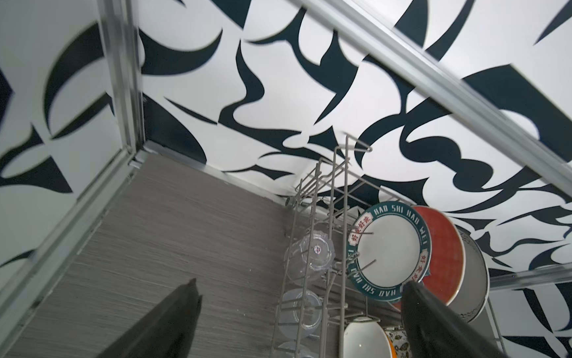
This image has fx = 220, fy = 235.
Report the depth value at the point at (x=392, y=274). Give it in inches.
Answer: Approx. 17.6 in
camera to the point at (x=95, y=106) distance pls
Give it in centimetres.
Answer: Approx. 38.5 cm
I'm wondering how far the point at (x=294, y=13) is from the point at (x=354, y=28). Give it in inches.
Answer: Approx. 3.2 in
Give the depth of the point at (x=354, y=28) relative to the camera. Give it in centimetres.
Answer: Approx. 26.3 cm
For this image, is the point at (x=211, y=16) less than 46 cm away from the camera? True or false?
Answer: True
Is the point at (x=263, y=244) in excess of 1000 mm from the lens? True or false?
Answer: False
